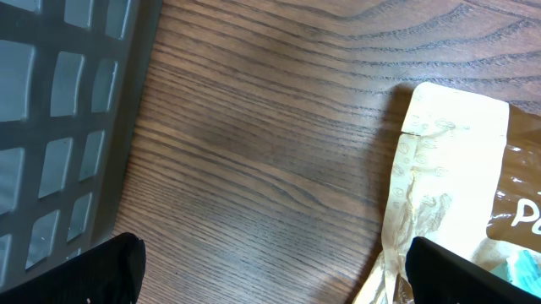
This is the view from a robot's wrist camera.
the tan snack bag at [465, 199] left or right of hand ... right
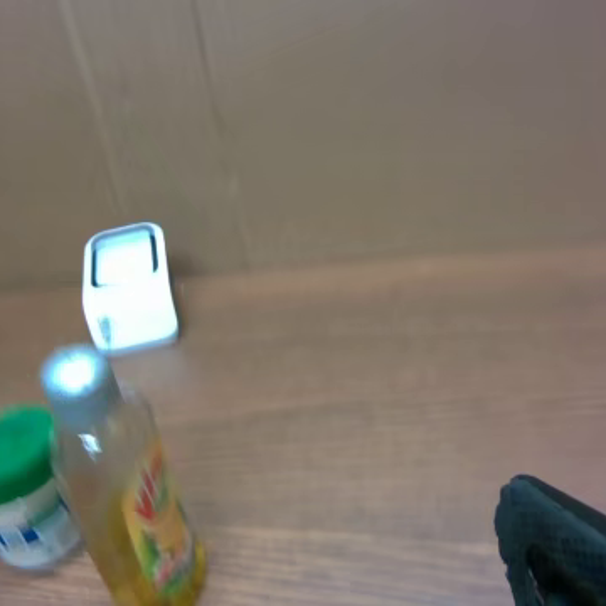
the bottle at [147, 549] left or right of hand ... left
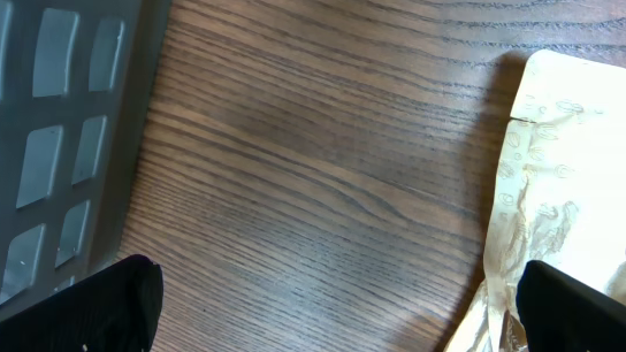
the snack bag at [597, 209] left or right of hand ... right
